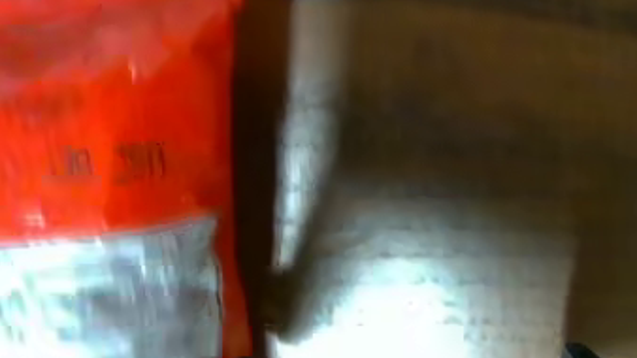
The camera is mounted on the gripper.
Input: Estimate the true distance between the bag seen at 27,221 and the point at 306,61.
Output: In the real scene, the bag seen at 27,221 and the point at 306,61 are separated by 4.1 centimetres, point to point.
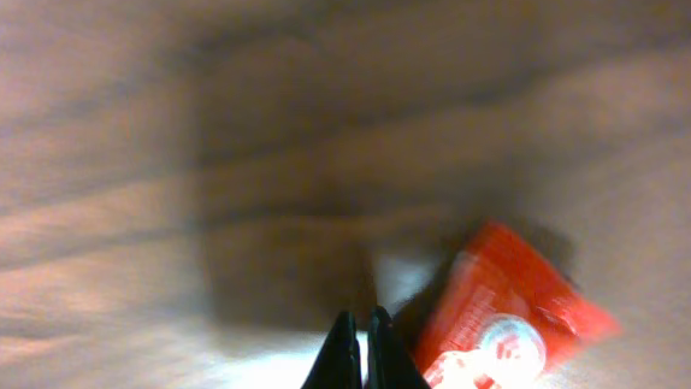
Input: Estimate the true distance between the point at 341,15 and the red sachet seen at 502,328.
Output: In the real scene, the point at 341,15 and the red sachet seen at 502,328 are separated by 8.5 centimetres, point to point.
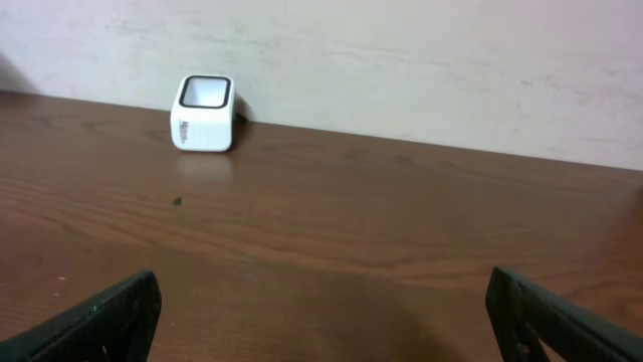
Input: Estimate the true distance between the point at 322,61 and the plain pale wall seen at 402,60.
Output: In the real scene, the point at 322,61 and the plain pale wall seen at 402,60 are separated by 12.9 centimetres, point to point.
